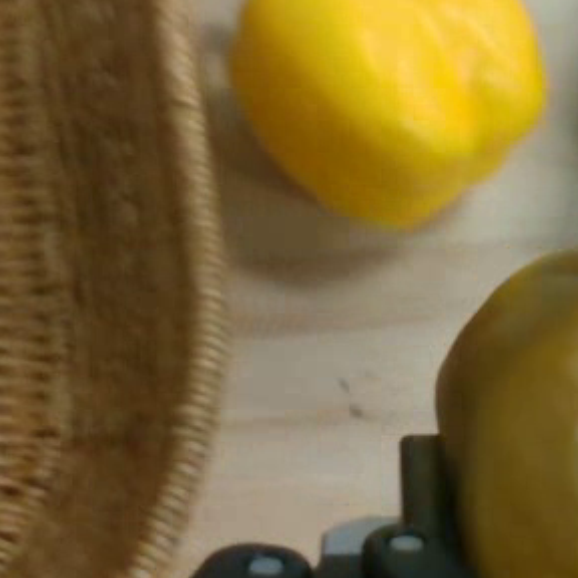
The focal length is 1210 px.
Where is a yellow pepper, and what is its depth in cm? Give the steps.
Pixel: (388, 75)
Edges: (244, 110), (535, 33)
Apparent span = √((535 - 244)² + (110 - 33)²) = 301 px
Physical span ≈ 8.1 cm
Distance from the camera = focal length × physical span / apparent span = 1210 × 8.1 / 301 = 32.6 cm
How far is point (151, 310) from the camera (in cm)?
31.4
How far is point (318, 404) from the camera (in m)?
0.341
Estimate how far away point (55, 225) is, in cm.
34.7
